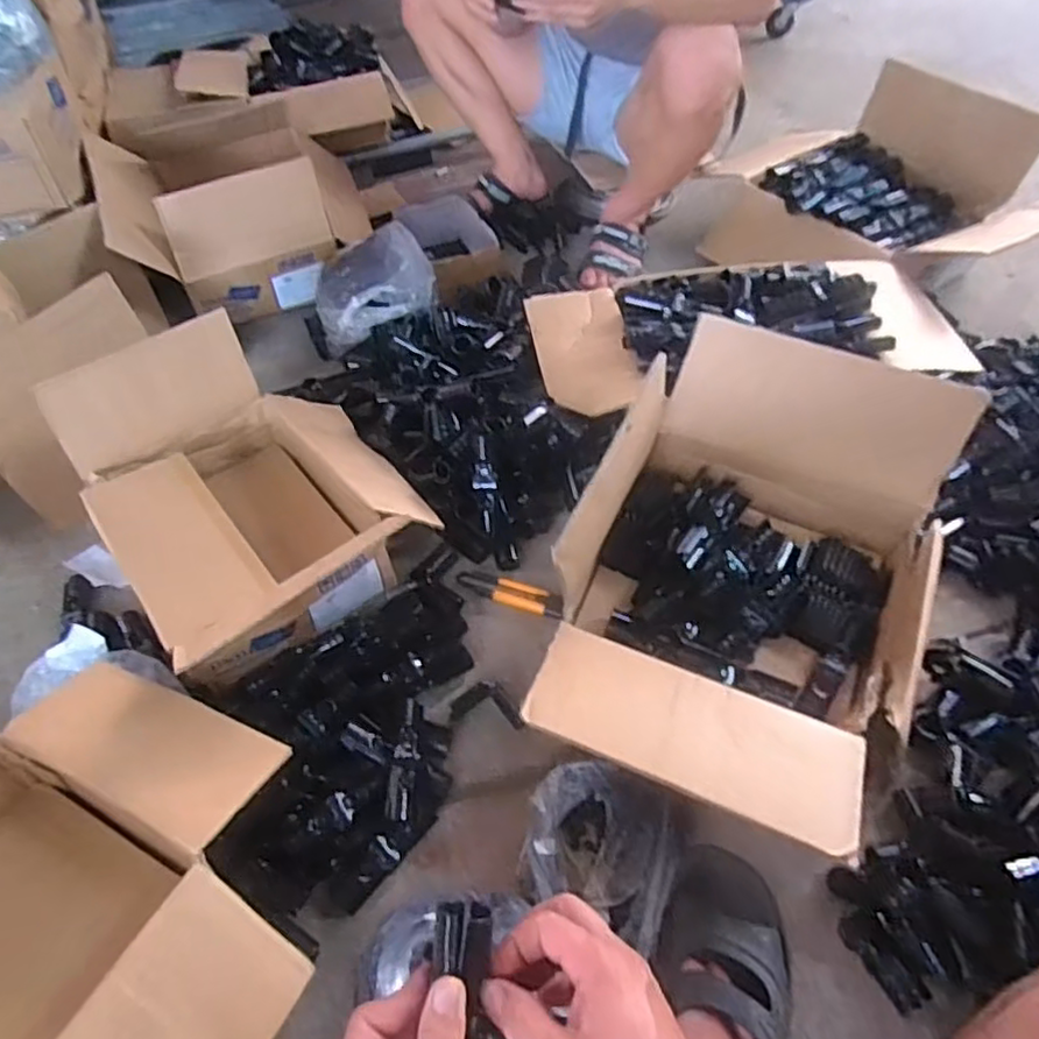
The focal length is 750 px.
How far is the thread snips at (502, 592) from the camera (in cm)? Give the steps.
Opposite edges: (456, 577), (562, 609)
Physical span: about 14.0 cm
Span in the image = sqrt((562 - 456)^2 + (609 - 577)^2) = 111 px
Depth = focal length * physical span / span in the image = 750 * 14.0 / 111 = 94.6 cm
